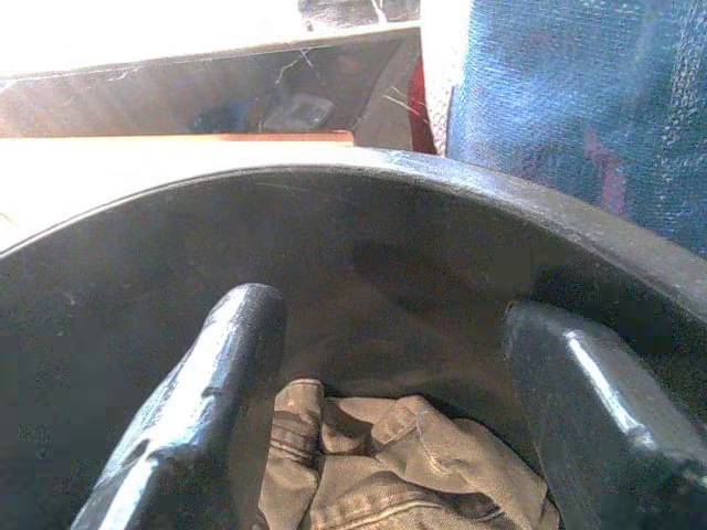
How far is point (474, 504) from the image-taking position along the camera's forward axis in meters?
0.189

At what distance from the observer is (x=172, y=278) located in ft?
0.526

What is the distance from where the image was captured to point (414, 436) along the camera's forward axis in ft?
0.654

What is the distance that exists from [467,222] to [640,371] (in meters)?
0.052

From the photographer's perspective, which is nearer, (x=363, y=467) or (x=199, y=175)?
(x=199, y=175)

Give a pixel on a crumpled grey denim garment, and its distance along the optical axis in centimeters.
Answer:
(388, 464), 20.1 centimeters

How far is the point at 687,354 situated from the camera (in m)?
0.076

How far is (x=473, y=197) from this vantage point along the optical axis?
0.101m

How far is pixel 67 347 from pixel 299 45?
0.981 ft

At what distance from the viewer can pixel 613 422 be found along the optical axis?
61mm

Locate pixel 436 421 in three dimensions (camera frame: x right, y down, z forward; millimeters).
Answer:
(35, 69, 197)

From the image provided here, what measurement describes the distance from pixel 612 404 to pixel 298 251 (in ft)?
0.354

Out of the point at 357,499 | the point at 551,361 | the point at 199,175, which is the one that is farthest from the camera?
the point at 357,499

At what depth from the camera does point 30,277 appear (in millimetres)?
147

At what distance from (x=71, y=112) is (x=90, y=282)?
546mm

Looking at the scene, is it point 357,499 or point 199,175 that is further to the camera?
point 357,499

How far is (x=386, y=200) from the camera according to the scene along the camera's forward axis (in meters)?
0.120

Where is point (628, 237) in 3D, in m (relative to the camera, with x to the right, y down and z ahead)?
(0.051, -0.005, 0.084)
